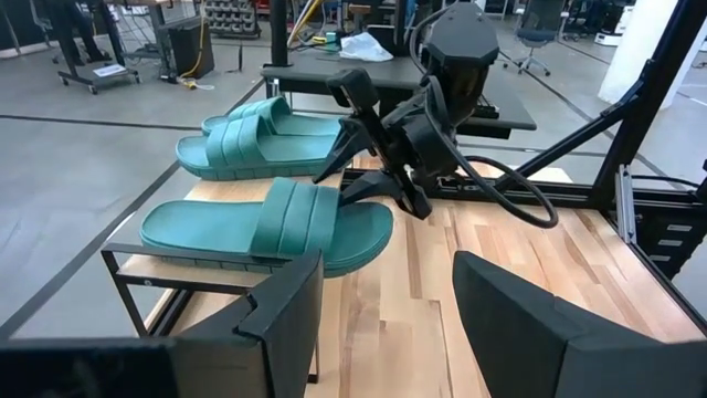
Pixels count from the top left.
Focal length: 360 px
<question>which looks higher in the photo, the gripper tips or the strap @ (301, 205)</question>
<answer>the strap @ (301, 205)</answer>
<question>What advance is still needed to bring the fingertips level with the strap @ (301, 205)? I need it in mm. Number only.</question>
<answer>232</answer>
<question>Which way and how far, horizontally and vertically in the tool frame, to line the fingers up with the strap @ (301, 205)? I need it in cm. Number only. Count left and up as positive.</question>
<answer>+6.5, -6.7</answer>
